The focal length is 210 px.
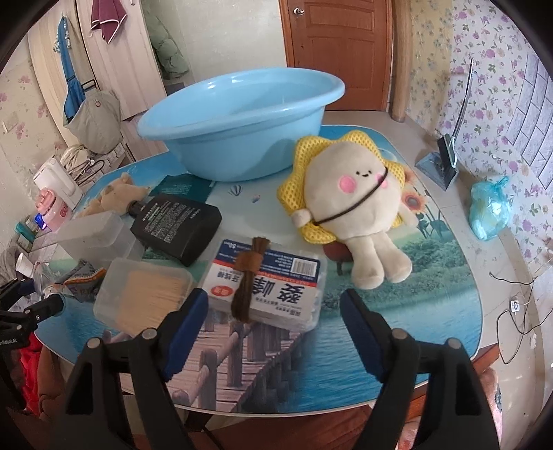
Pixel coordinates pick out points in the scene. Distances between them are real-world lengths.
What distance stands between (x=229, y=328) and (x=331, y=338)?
7.1cm

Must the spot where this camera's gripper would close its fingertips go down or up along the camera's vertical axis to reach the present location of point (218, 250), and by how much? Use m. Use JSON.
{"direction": "up", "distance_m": 0.025}

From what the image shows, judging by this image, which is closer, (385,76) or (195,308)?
(195,308)

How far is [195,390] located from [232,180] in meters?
0.20

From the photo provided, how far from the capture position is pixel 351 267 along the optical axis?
0.16 meters

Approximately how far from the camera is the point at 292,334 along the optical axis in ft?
0.43

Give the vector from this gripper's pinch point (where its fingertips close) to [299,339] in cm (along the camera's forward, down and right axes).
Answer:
(0.0, 3.4, 1.6)

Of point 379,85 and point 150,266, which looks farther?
point 379,85

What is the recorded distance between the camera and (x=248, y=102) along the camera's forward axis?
0.31 meters

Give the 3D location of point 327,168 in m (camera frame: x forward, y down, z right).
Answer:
(0.143, -0.046, 0.038)

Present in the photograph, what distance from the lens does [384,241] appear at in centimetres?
14.3

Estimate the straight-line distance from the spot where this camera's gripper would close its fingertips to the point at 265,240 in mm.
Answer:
35

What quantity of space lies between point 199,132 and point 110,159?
3.044 feet

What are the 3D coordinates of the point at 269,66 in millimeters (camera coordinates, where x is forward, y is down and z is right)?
(1197, -1217, -29)

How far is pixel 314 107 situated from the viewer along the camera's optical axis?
0.485 ft

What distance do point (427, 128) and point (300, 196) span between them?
5.569 ft

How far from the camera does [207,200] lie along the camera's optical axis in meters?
0.22

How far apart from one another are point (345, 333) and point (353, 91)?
73.29 inches

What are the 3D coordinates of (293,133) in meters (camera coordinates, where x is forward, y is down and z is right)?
(0.185, -0.094, 0.019)

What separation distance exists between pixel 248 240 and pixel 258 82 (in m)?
0.29

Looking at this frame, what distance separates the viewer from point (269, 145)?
18.3 cm

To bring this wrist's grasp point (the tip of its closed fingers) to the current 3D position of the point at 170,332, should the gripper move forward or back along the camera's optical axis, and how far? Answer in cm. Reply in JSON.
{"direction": "back", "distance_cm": 5.9}

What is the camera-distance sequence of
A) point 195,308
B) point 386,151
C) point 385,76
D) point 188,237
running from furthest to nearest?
point 385,76 → point 386,151 → point 188,237 → point 195,308

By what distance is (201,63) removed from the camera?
108.7 centimetres

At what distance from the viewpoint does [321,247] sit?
0.562ft

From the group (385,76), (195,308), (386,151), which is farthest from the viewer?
(385,76)

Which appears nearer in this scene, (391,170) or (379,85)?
(391,170)
